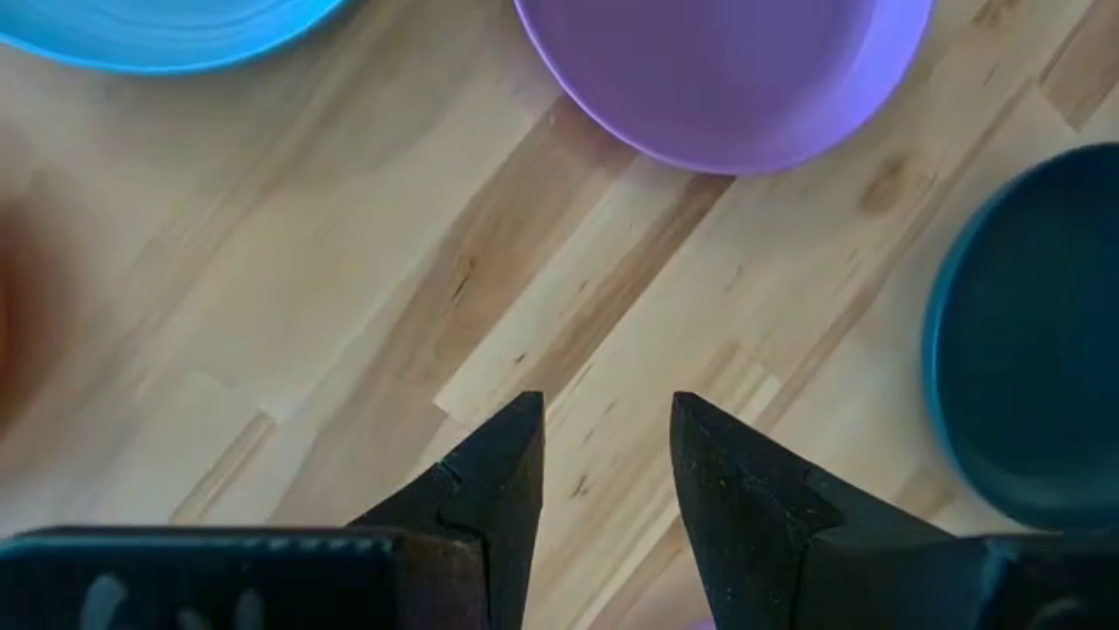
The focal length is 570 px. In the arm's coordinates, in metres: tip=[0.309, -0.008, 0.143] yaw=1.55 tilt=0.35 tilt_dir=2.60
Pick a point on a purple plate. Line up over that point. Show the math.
Purple plate: pixel (731, 84)
Going straight down, the gripper lands at: (526, 345)
Error right in the image ≈ 0.098 m
Error up in the image ≈ 0.122 m
Image right, in the arm's axes = (cos(yaw), sin(yaw)) = (cos(1.55), sin(1.55)) = (0.021, 1.000)
Image up, in the arm's axes = (-sin(yaw), cos(yaw)) = (-1.000, 0.021)
Move = error right × image right + error up × image up = 0.098 × (0.021, 1.000) + 0.122 × (-1.000, 0.021) = (-0.120, 0.101) m
Goal = tip + move = (0.309, -0.008) + (-0.120, 0.101) = (0.189, 0.093) m
Distance to move = √((-0.120)² + 0.101²) = 0.157 m
Lined up already (within 0.02 m)? 0.157 ≥ 0.02, so no
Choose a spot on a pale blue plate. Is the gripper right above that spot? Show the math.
Pale blue plate: pixel (118, 35)
Going straight down, the gripper lands at: (526, 345)
Error right in the image ≈ -0.153 m
Error up in the image ≈ 0.119 m
Image right, in the arm's axes = (cos(yaw), sin(yaw)) = (cos(1.55), sin(1.55)) = (0.021, 1.000)
Image up, in the arm's axes = (-sin(yaw), cos(yaw)) = (-1.000, 0.021)
Move = error right × image right + error up × image up = -0.153 × (0.021, 1.000) + 0.119 × (-1.000, 0.021) = (-0.122, -0.151) m
Goal = tip + move = (0.309, -0.008) + (-0.122, -0.151) = (0.187, -0.159) m
Distance to move = √((-0.122)² + (-0.151)²) = 0.194 m
Lined up (within 0.02 m)? 0.194 ≥ 0.02, so no
